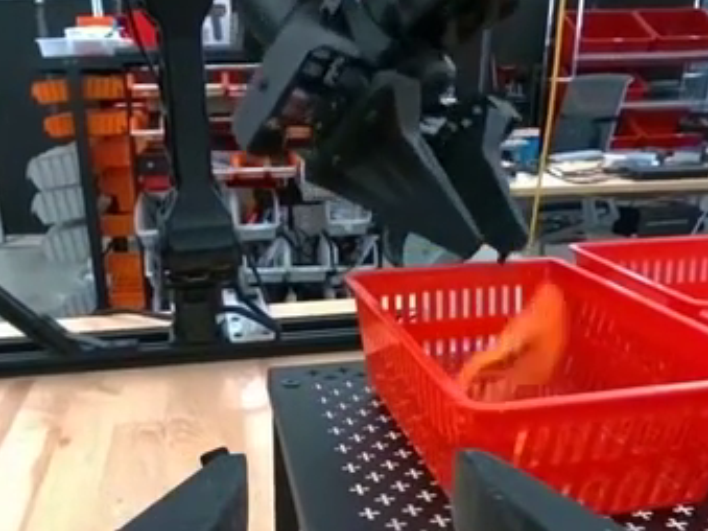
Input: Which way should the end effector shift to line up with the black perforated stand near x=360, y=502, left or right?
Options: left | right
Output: right
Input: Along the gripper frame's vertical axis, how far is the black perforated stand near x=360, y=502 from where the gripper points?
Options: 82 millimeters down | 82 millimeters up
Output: 82 millimeters down
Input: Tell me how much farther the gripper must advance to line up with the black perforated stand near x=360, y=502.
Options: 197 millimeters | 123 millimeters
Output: 123 millimeters
